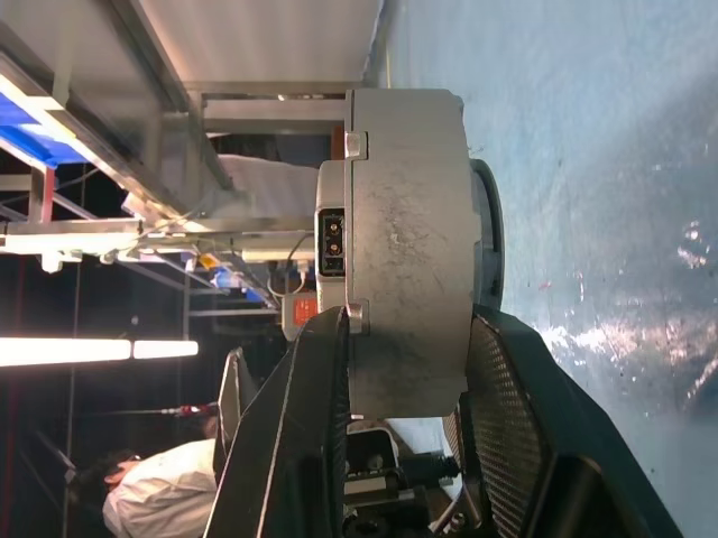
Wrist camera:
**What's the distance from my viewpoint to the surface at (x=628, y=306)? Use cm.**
Somewhere near 16.0 cm.

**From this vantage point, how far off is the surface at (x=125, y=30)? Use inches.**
The surface at (x=125, y=30) sits about 26.3 in away.

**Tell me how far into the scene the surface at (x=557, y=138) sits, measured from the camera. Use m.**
It's about 0.211 m away.

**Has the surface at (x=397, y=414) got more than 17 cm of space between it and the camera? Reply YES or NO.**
NO.

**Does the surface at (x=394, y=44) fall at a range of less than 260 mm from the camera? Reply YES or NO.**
NO.

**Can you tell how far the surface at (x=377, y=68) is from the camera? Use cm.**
Maybe 74.8 cm.

